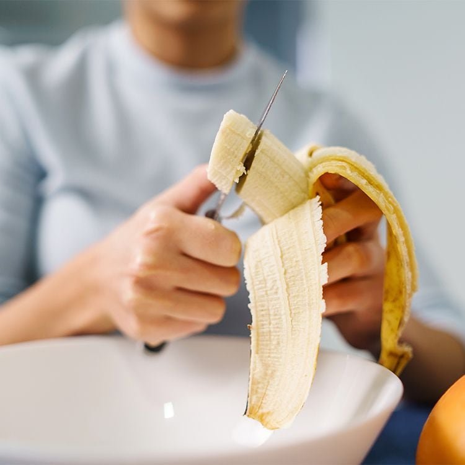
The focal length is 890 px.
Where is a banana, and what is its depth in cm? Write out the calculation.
Position in the image: (300, 259)
Endpoints: (270, 132), (290, 423)
Size in pixels = sqrt((290 - 270)^2 + (423 - 132)^2) = 292 px
Real size: about 16.0 cm
Distance from the camera = focal length * real size / size in pixels = 890 * 16.0 / 292 = 48.8 cm
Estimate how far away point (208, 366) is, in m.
0.619
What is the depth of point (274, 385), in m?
0.483
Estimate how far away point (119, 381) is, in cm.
61.0
